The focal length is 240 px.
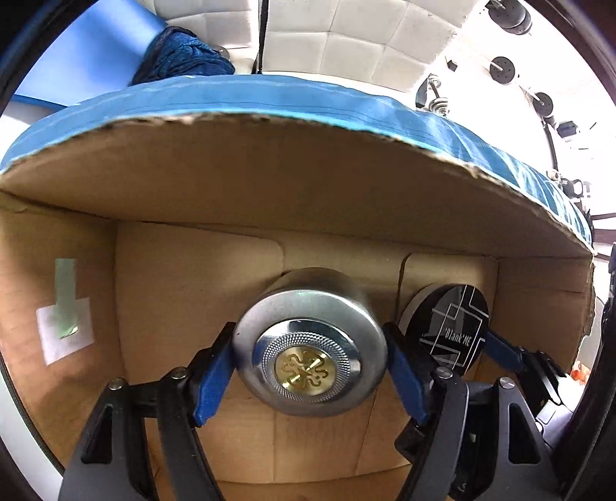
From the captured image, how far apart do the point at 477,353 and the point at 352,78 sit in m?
0.577

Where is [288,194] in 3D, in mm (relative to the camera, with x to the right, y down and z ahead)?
(-6, -21, 72)

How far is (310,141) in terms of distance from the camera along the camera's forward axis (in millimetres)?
41

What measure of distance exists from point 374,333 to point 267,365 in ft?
0.153

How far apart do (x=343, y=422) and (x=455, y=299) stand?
0.126 metres

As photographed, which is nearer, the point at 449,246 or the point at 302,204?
the point at 302,204

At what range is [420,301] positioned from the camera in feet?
0.451

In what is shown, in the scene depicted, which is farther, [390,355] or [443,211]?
[390,355]

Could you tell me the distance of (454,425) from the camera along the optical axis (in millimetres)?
48

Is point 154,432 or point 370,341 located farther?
point 154,432

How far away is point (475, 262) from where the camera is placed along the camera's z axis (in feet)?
0.526

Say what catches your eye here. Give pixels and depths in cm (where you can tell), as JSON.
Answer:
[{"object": "round silver tin", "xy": [310, 358], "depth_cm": 8.9}, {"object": "brown cardboard box", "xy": [270, 185], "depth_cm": 6.5}, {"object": "compact", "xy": [451, 332], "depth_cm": 12.7}, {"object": "blue-edged cloth", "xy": [347, 104]}]

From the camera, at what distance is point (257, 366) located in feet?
0.307

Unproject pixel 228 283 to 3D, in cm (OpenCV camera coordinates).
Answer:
(-4.7, 1.3, 13.2)

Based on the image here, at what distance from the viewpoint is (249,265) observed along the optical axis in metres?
0.133

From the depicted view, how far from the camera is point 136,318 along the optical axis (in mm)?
123

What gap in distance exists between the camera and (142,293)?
4.84 inches

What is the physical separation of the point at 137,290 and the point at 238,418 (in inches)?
4.50
